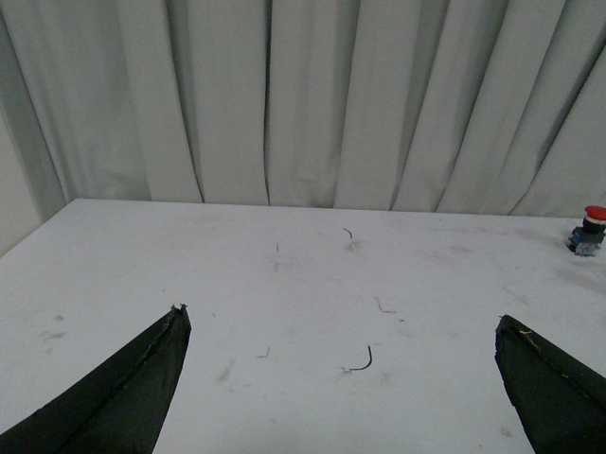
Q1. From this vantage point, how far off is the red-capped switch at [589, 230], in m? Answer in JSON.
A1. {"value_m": 0.588}

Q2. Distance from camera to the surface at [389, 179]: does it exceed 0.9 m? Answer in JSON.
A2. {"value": false}

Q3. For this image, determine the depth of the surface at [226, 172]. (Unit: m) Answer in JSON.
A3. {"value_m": 0.659}

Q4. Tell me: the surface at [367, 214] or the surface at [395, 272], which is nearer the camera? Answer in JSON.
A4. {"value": "surface at [395, 272]"}

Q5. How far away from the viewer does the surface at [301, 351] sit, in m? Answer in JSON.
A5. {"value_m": 0.421}

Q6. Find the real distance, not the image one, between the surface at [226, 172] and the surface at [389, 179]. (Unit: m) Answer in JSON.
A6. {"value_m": 0.284}

